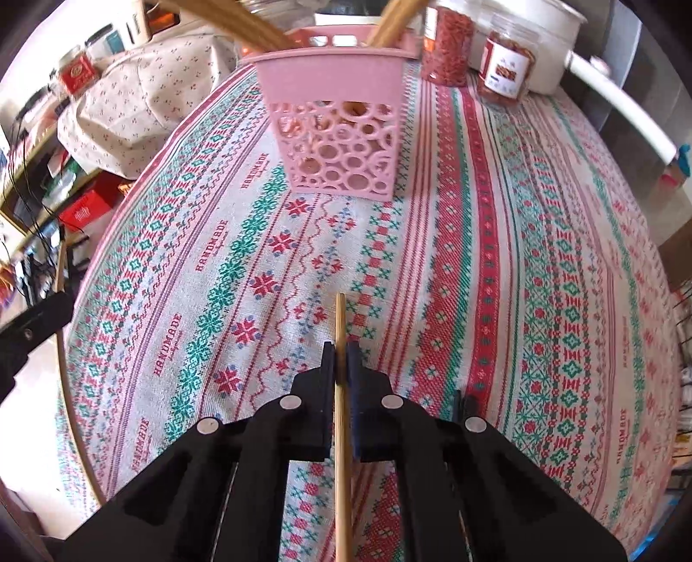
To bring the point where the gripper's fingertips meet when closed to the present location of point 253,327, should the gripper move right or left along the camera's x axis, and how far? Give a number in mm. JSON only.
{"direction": "left", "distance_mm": 48}

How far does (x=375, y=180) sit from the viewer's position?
148mm

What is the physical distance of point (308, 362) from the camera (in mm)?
127

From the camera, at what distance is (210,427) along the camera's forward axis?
65 mm

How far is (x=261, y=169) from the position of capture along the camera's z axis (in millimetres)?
188

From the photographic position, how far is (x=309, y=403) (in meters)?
0.080

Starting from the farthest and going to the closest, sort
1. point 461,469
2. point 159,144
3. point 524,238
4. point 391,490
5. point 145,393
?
1. point 159,144
2. point 524,238
3. point 145,393
4. point 391,490
5. point 461,469

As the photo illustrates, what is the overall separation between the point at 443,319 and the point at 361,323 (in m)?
0.043

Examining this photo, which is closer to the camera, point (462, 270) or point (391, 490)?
point (391, 490)

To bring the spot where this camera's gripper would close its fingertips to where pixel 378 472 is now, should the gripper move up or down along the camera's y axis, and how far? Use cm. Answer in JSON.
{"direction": "down", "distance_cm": 5.1}

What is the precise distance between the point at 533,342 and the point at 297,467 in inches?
5.58

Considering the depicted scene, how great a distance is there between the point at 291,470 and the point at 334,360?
2.43 inches

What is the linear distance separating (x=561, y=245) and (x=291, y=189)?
19.9cm

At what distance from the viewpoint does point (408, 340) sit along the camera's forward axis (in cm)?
12.8

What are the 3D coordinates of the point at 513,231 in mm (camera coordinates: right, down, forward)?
(115, -37, 149)

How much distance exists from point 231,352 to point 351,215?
107mm

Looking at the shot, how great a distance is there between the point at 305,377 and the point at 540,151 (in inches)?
11.22

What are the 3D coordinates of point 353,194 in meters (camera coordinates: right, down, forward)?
(0.008, -0.058, 0.164)

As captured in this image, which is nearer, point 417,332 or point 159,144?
point 417,332

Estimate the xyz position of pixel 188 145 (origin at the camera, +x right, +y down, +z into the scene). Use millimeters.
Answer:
(-158, -145, 213)

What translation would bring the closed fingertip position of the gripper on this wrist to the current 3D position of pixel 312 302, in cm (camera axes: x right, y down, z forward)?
(-1.6, -2.8, 1.0)

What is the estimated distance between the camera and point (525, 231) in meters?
0.149

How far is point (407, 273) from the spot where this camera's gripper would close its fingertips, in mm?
58

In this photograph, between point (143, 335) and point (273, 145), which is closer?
point (143, 335)

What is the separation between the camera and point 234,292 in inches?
5.75

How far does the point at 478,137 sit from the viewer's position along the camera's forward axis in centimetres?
19.2

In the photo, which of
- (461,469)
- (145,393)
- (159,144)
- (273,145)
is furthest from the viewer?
(159,144)
